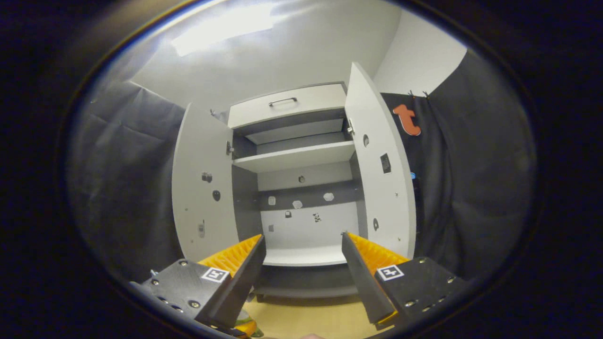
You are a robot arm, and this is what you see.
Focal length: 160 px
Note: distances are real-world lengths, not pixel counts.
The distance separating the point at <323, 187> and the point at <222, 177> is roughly 48.6 cm.
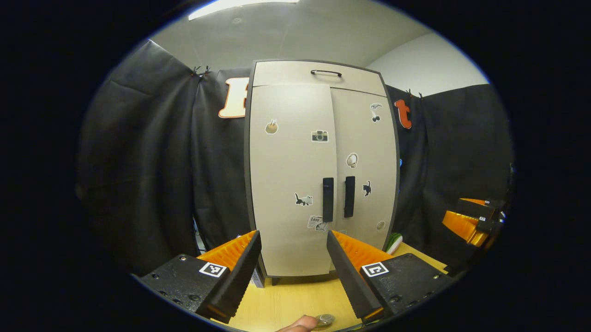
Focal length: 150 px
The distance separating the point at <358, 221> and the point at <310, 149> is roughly 33.0 cm.
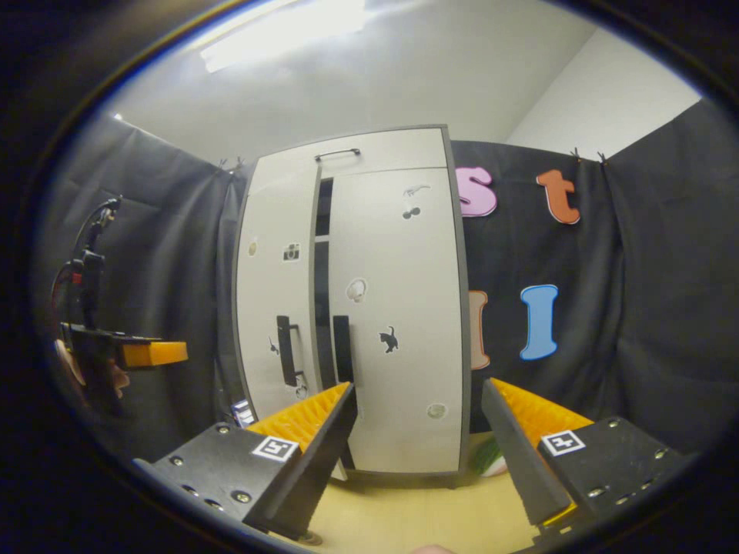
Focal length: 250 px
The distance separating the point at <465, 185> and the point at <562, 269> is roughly 52.8 cm.
